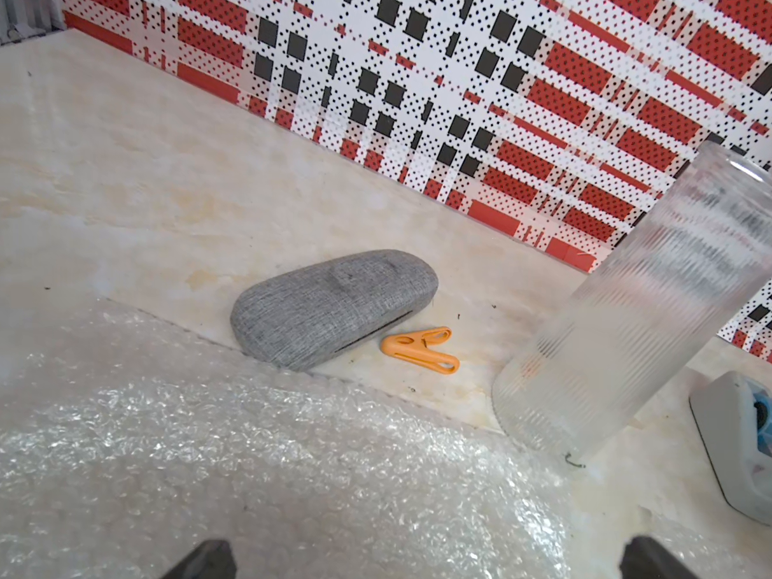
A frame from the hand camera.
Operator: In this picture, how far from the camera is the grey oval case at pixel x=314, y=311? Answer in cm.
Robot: 26.4 cm
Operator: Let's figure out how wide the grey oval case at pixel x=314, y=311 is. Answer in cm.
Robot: 5.9 cm
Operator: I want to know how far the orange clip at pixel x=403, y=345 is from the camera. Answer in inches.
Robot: 12.3 in
